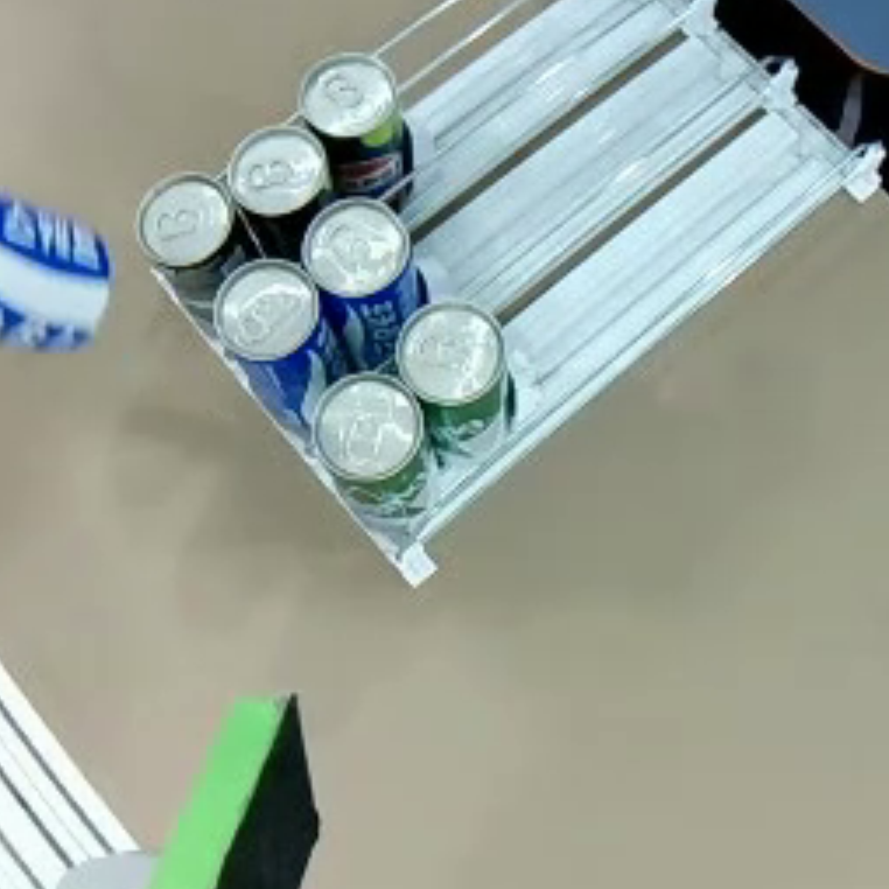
- For someone standing behind the camera and facing the same way, is the blue can at column 271, row 327 to their right or left of the green can at column 453, row 362?
- left
- After img = np.flipud(img), which side of the blue can at column 271, row 327 is the green can at column 453, row 362 on, right or left?
- right
